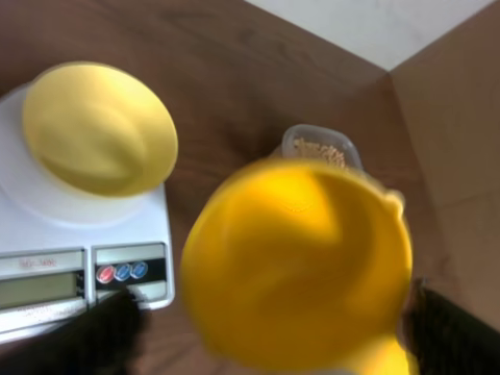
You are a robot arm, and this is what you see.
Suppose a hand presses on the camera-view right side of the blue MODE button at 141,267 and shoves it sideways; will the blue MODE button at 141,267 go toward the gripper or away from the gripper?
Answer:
away from the gripper
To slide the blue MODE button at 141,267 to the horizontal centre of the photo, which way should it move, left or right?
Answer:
right
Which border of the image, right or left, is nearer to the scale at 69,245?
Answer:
left
